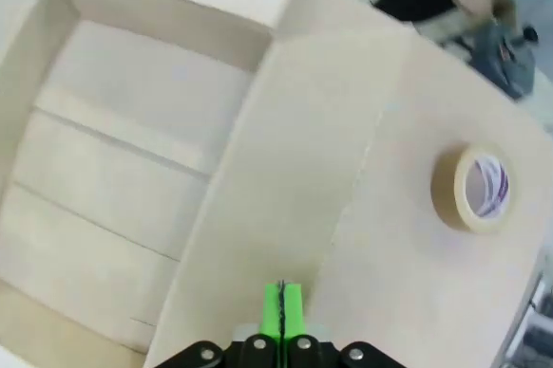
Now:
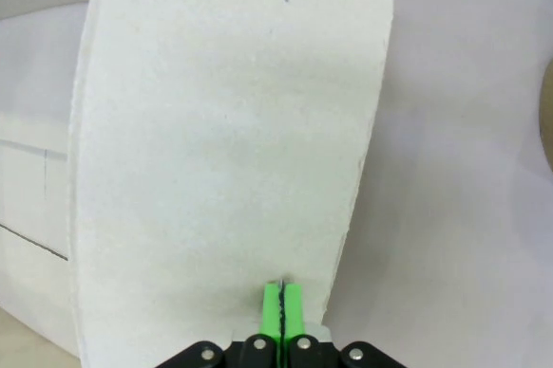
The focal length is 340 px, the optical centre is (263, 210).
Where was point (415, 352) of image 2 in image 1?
[353, 315]
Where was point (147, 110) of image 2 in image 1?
[282, 137]
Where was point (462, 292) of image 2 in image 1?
[382, 276]
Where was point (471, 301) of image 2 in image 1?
[387, 282]
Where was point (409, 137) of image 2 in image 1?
[362, 183]
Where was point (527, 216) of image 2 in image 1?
[421, 235]
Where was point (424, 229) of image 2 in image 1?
[363, 235]
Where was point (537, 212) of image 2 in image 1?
[426, 234]
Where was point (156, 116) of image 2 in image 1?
[285, 141]
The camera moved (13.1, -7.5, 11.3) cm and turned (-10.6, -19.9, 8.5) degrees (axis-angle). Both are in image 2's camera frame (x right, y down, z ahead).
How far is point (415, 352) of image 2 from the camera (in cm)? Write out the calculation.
Match in image 1: (353, 315)
Lens distortion: too large to triangulate
Depth ≈ 22.0 cm
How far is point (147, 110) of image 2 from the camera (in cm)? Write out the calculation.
Match in image 1: (282, 137)
Lens distortion: too large to triangulate
Depth ≈ 11.6 cm
